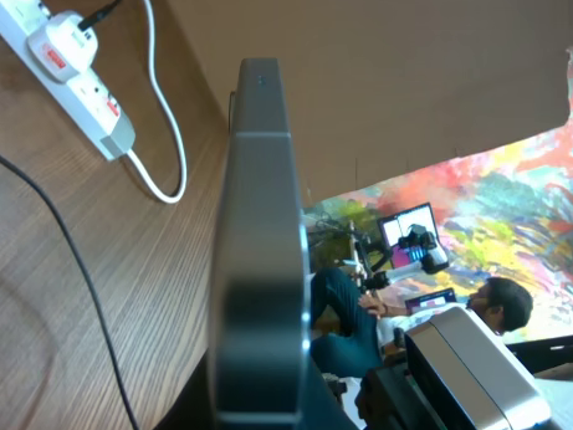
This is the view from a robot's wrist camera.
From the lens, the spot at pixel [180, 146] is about 62.9 cm away.
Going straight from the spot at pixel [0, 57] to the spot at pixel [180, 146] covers 30.2 cm.
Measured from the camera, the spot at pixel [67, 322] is 33.9 cm away.
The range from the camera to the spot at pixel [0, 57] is 34.2 cm.
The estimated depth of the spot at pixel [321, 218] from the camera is 272.5 cm.
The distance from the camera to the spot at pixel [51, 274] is 33.6 cm.
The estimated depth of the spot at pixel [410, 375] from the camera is 19.6 cm.
